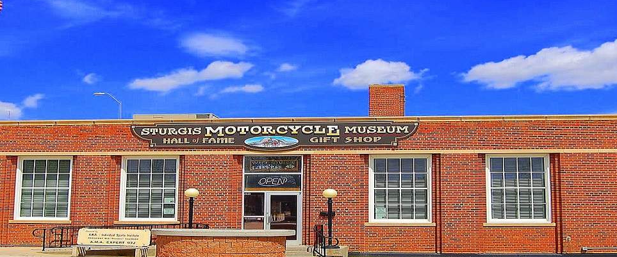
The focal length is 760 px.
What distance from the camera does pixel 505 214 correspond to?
23.7m

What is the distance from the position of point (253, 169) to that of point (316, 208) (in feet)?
7.88

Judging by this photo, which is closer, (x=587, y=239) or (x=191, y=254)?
(x=191, y=254)

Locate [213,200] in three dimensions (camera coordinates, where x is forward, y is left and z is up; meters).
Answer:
(24.21, 3.03, -2.29)

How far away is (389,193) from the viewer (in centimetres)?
2407

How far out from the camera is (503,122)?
77.9 ft

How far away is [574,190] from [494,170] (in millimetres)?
2379

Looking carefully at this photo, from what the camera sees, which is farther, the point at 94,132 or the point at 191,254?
the point at 94,132

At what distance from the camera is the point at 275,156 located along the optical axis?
24.4m

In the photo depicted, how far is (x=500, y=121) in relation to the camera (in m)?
23.8

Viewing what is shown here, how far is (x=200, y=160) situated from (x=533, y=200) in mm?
10482

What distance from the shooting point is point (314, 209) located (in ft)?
78.6

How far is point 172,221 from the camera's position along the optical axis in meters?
24.4

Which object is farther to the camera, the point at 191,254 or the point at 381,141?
the point at 381,141

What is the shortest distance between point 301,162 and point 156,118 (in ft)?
18.7

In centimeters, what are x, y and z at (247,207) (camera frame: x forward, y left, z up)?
(2438, 195, -253)

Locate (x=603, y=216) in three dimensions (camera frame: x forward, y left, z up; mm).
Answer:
(23239, -8873, -2655)

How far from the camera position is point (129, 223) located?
2414 cm

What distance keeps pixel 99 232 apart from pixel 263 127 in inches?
238

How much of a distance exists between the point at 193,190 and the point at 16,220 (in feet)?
22.3

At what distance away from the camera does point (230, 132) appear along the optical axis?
2435 centimetres
